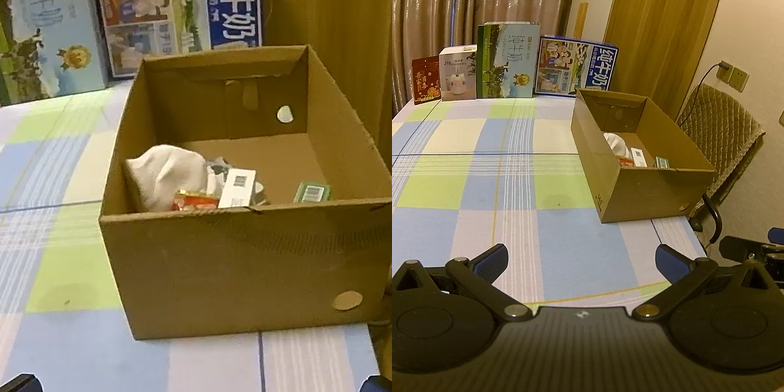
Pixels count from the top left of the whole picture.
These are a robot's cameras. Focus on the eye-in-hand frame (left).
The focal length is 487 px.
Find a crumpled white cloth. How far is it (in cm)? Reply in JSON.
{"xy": [164, 175], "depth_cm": 42.9}
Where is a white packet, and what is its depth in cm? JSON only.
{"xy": [238, 188], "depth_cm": 43.9}
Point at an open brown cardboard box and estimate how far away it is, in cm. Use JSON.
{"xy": [255, 269], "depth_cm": 35.4}
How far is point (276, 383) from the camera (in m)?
0.368
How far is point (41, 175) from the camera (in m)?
0.629
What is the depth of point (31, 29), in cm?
71.9
